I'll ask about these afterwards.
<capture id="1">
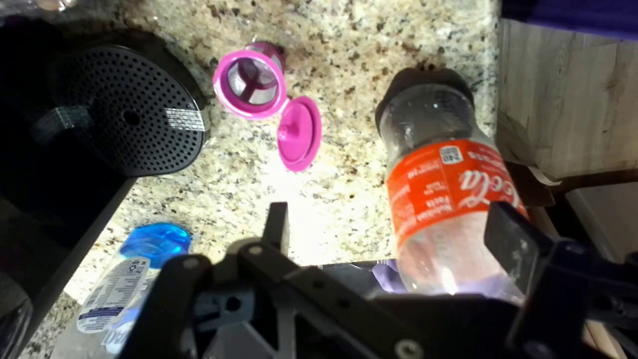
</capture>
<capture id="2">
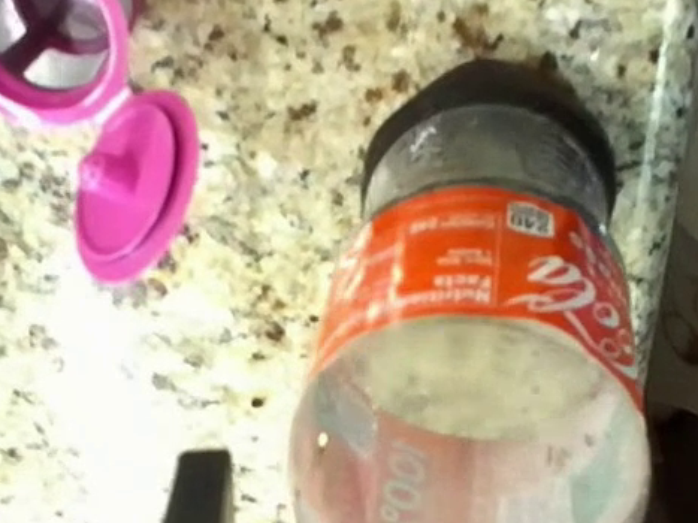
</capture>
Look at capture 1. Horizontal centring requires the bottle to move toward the right.
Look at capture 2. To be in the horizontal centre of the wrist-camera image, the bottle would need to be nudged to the left.
